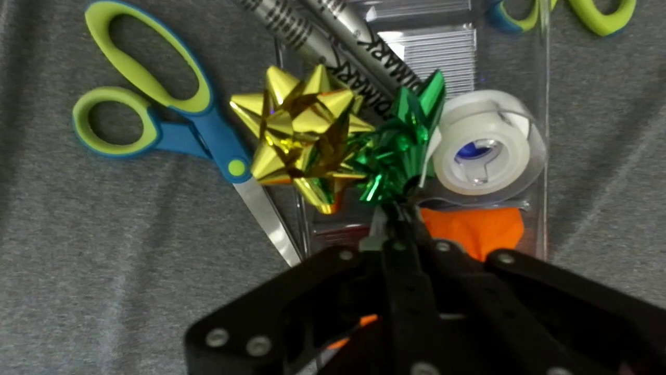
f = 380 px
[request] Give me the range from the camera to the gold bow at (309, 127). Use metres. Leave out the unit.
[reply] 0.145
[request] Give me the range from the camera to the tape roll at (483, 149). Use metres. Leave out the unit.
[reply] 0.192
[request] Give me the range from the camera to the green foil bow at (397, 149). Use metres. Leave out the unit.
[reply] 0.148
